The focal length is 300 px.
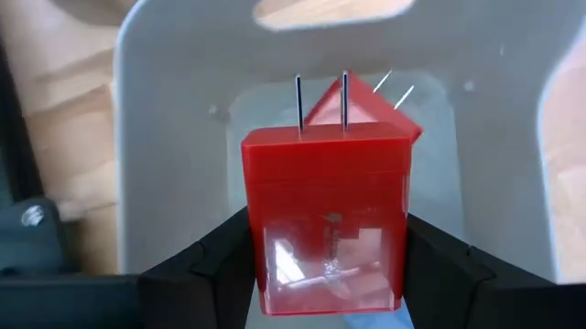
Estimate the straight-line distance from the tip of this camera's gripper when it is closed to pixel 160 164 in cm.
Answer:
6.4

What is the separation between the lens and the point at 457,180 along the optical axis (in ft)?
0.511

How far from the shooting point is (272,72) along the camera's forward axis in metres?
0.153

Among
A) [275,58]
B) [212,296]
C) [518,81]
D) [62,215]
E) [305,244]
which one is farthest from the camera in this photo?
[62,215]

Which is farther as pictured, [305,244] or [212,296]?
[305,244]

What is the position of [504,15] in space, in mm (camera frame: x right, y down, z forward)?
(73, -53, 103)

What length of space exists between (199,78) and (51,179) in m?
0.130

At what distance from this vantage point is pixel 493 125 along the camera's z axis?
0.132 metres

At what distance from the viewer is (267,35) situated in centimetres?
11.6

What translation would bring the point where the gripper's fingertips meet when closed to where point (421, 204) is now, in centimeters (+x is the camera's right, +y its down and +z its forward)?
(5.7, 0.1, 4.7)

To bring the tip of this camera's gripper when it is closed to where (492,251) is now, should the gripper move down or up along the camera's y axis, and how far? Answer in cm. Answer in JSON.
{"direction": "down", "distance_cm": 2.2}

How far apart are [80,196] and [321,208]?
0.559 feet

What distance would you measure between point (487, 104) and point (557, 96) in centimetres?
5.4

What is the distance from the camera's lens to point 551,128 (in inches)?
5.99

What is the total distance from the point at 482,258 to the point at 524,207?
0.070 meters

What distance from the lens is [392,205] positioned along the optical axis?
7.8cm

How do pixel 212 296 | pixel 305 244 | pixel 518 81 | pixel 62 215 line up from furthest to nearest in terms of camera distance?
pixel 62 215, pixel 518 81, pixel 305 244, pixel 212 296

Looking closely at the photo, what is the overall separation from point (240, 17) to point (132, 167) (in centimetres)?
6.2

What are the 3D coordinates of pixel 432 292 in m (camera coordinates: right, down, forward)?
(0.034, 0.032, 0.074)

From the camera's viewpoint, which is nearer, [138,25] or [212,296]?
[212,296]

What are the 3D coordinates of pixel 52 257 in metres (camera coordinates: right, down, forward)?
(-0.131, 0.048, 0.158)

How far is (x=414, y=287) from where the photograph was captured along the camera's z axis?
83 mm

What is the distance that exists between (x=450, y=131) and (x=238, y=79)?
0.378ft

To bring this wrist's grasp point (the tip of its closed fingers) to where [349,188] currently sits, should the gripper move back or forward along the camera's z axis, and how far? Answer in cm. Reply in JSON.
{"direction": "back", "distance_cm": 3.3}

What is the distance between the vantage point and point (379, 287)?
0.084 m

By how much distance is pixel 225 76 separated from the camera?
143mm
